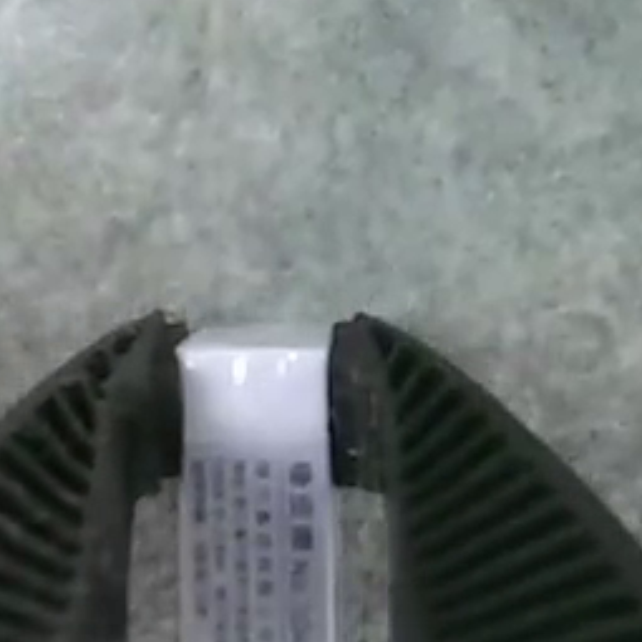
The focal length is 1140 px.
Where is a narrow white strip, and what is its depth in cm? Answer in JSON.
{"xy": [260, 575], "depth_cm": 11.7}
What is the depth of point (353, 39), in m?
0.12
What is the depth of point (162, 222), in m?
0.12
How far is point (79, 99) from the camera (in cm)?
11.9
